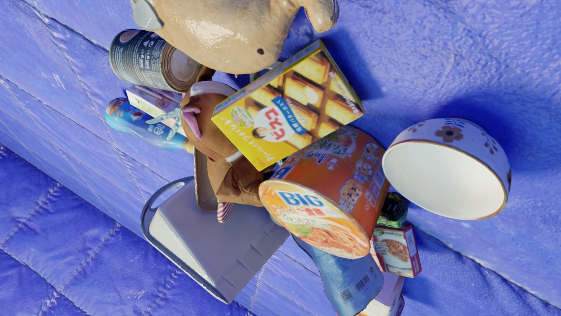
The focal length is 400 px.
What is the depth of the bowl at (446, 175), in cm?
38.5
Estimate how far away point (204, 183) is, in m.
0.633
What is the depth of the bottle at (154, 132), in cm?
75.9
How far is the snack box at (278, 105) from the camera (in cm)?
43.1
